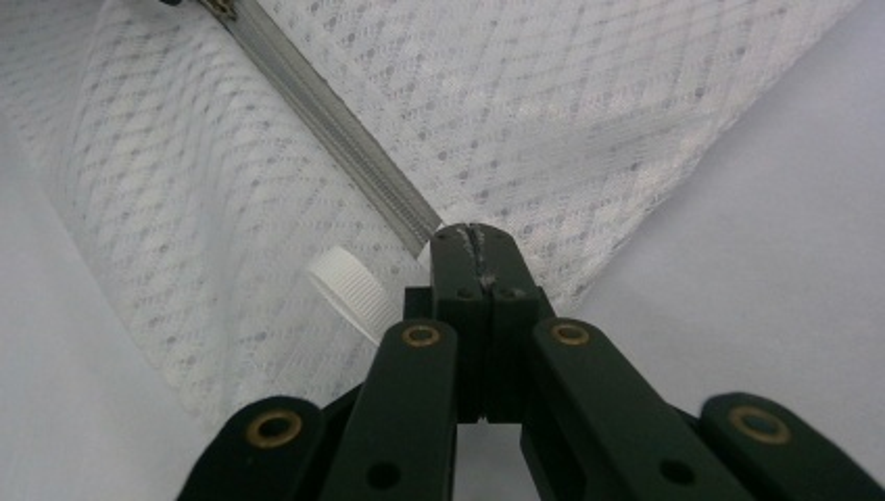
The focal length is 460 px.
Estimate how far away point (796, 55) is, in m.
0.115
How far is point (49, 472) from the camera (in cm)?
11.9
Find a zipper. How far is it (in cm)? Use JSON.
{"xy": [312, 99], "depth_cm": 13.6}
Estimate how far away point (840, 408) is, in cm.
9.2
